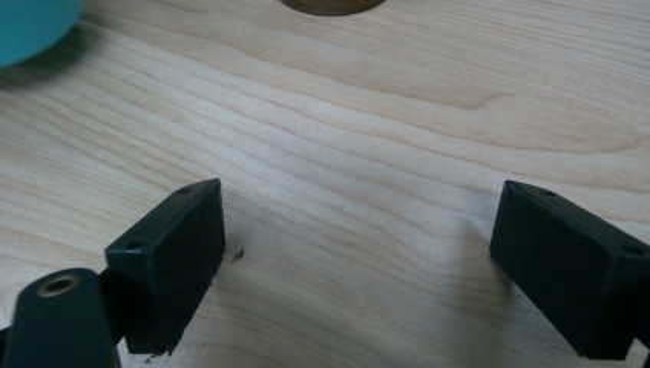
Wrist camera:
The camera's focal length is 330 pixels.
Q1. What distance is the point at (x=97, y=230) from the camera at? Give it in cm. Return JSON.
A1. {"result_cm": 10.5}

Q2. Report the point-to-point distance between the point at (x=578, y=175) and the point at (x=75, y=226). Give it in cm. Return JSON.
A2. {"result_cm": 16.7}

Q3. Along the viewing direction, how far away is the point at (x=75, y=226)? Give it in cm. Return JSON.
A3. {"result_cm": 10.5}

Q4. How far is the point at (x=295, y=109) from me, looking through this camera? Give it in cm. Return JSON.
A4. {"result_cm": 12.6}

Q5. please estimate depth for the point at (x=535, y=272)
Give it in cm. Return JSON.
A5. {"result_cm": 7.4}

